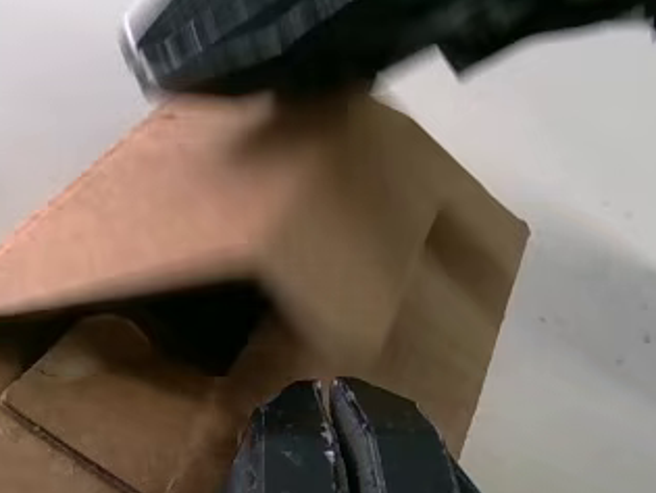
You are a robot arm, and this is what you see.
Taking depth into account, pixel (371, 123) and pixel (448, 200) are 2.2 cm apart.
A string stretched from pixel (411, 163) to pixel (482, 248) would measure 2.2 cm.
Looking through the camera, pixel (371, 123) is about 14.4 cm away.
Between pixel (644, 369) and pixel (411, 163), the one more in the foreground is pixel (411, 163).
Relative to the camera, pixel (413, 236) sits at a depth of 13.8 cm.
